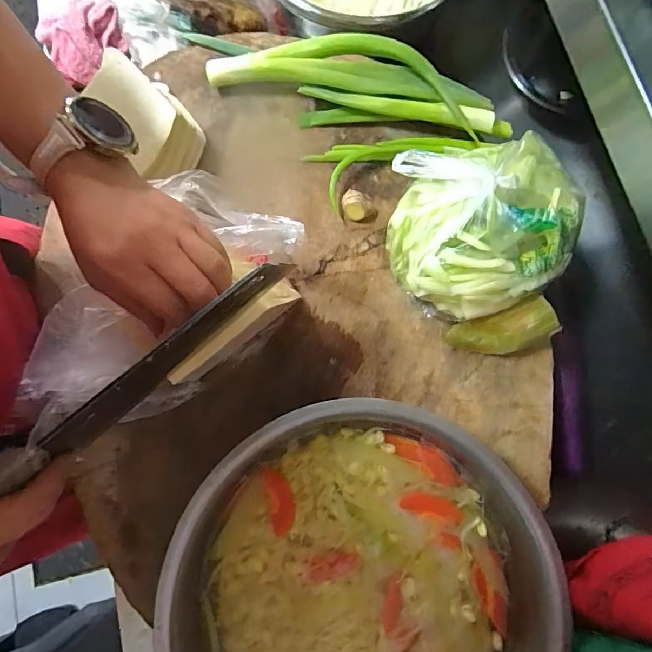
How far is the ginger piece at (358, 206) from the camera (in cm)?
37.5
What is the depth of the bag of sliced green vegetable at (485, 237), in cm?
33.9
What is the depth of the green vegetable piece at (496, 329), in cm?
33.6
